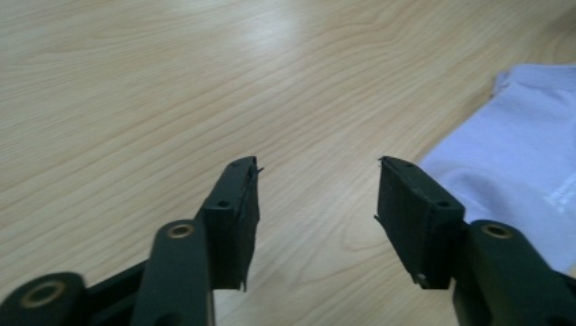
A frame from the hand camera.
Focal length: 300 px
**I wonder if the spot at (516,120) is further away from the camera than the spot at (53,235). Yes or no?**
Yes

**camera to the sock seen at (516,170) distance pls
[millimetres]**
165

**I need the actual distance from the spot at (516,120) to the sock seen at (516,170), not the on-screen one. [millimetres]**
39

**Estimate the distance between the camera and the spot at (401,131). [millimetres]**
184

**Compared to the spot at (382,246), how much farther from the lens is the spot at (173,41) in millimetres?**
78

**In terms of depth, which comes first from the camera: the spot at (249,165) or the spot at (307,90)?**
spot at (249,165)

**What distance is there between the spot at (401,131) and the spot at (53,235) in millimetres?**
199

